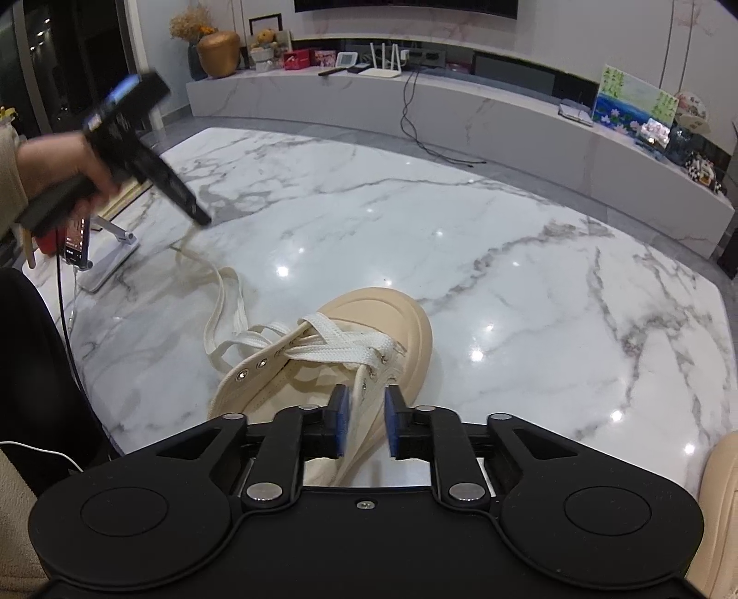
1. Along the camera's viewing axis, how much farther is the spot at pixel <111, 252> than the cream canvas shoe located at <382, 314>?
Approximately 15.7 centimetres
2. Please tell me the depth of the low marble cabinet located at <461, 110> as seen from the camera.
Approximately 128.7 centimetres
3. Guess how far the marble table located at <507, 249> is from the lens.
Approximately 38.4 centimetres
4. Check: the white stand located at <113, 261> nearer than 81 centimetres to camera? (yes/no)
Yes
5. What's the z-distance of the spot at pixel <422, 213> from the camera?
Approximately 43.0 centimetres
6. How much distance separates the camera from the spot at pixel <425, 45>?
Approximately 133.2 centimetres
7. Please tell me the depth of the spot at pixel <187, 72> as seen from the camera.
Approximately 194.4 centimetres
